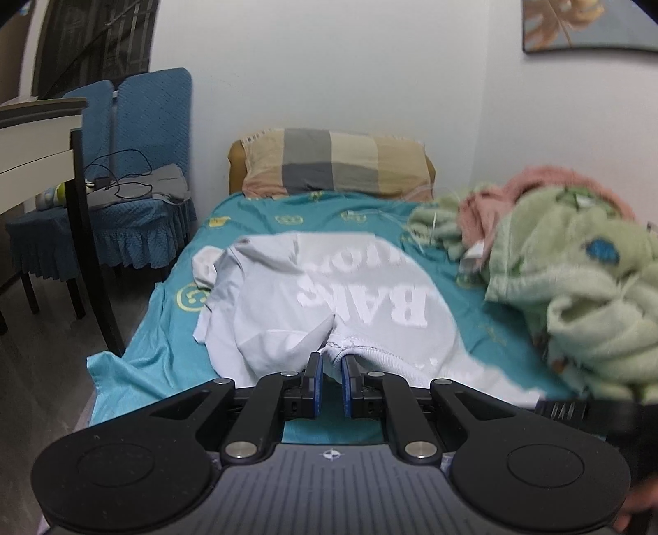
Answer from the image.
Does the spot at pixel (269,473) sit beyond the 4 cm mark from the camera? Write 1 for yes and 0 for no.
1
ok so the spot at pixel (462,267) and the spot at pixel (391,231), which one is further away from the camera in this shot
the spot at pixel (391,231)
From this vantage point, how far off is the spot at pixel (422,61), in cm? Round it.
around 104 cm
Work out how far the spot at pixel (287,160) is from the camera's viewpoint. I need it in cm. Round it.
around 99 cm
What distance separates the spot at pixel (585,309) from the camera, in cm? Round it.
around 31 cm
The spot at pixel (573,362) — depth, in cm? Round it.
around 34 cm
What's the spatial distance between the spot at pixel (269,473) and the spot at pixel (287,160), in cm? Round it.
around 106 cm
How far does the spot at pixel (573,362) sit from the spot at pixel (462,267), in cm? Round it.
around 31 cm
